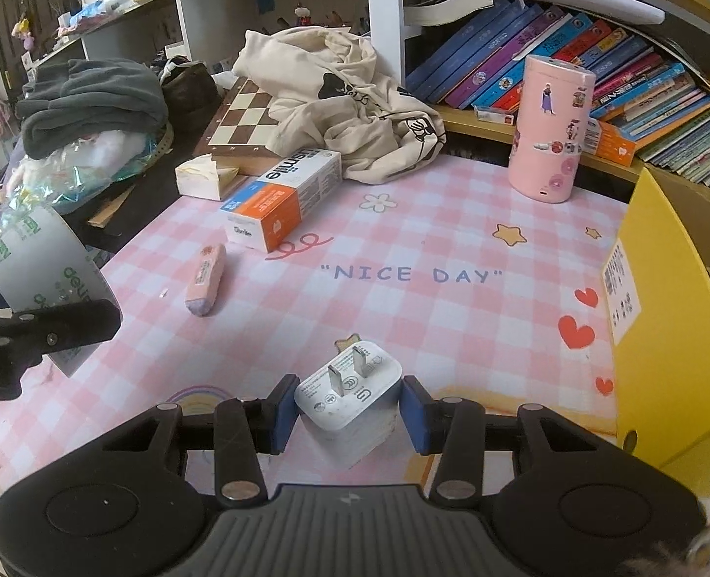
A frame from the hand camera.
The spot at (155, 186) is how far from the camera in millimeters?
413
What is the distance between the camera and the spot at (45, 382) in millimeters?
235
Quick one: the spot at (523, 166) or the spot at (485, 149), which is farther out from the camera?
spot at (485, 149)
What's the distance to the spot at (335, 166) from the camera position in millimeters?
396
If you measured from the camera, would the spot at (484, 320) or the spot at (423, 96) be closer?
spot at (484, 320)
